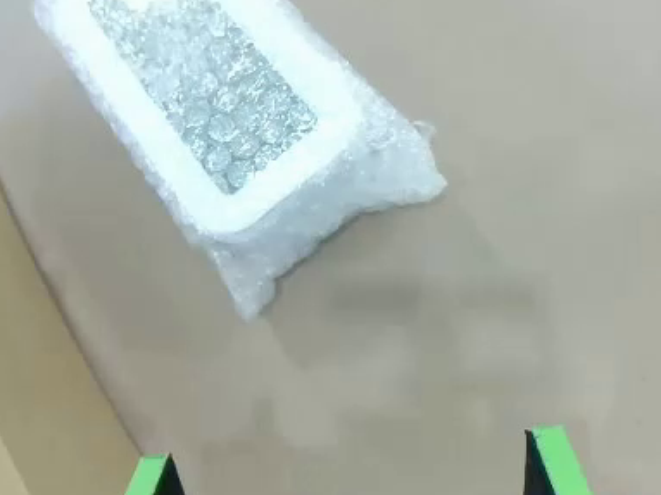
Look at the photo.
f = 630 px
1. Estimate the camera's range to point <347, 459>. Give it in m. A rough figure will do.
0.24 m
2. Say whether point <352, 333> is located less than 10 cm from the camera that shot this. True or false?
false
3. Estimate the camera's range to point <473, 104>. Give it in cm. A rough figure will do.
25 cm
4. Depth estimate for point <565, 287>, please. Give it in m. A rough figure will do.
0.24 m
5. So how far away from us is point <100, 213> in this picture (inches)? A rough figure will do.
11 in
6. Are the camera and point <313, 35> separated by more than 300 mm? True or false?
false
